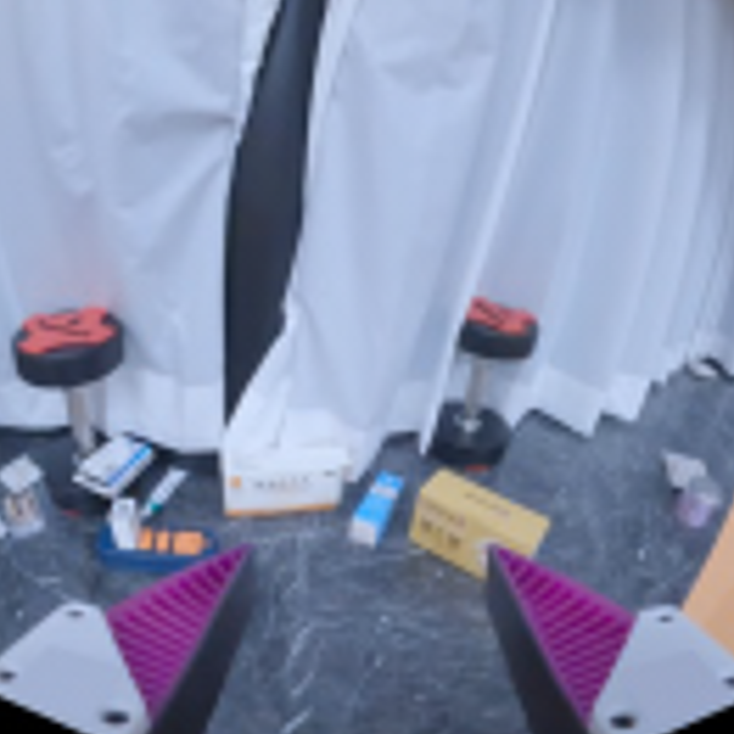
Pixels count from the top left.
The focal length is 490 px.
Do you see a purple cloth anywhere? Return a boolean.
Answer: False
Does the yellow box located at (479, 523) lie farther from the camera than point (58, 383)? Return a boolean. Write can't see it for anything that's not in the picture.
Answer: True
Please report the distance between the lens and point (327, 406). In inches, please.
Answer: 27.8 inches.
